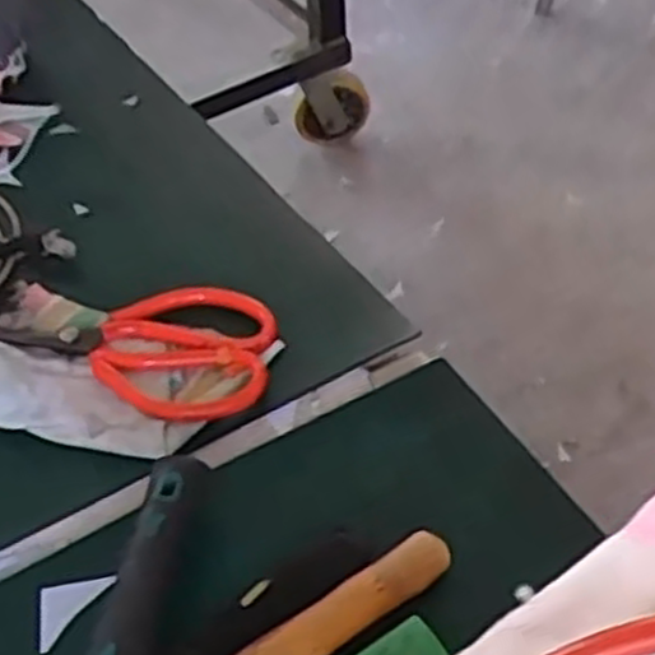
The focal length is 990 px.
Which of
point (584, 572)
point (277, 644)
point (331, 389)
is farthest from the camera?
point (331, 389)

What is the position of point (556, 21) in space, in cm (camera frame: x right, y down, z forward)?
(47.5, -62.8, 209.6)

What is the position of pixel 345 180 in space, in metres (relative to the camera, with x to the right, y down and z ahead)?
(0.034, -0.249, 1.728)

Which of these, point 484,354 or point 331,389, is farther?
point 484,354

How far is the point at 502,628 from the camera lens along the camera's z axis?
0.272 metres

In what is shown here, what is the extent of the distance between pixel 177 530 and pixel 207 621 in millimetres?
42

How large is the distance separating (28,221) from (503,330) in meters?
0.948

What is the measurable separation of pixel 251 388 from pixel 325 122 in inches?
48.99

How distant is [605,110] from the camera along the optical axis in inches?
74.07

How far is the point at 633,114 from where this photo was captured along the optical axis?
1.870 meters

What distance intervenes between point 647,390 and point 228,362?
0.980m

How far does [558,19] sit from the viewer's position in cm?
209.6

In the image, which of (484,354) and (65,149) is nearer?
(65,149)

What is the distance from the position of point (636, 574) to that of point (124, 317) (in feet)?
1.155

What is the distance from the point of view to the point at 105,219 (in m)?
0.614

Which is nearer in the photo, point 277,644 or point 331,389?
point 277,644

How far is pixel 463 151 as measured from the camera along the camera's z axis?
1.845 m

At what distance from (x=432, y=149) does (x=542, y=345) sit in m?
0.541

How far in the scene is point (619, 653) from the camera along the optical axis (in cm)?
23.6

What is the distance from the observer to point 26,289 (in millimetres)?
560

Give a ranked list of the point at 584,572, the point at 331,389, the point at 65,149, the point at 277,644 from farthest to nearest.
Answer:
the point at 65,149, the point at 331,389, the point at 277,644, the point at 584,572

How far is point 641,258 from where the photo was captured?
1579mm

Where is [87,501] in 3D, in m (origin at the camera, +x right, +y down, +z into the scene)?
(-0.117, 0.085, 0.480)
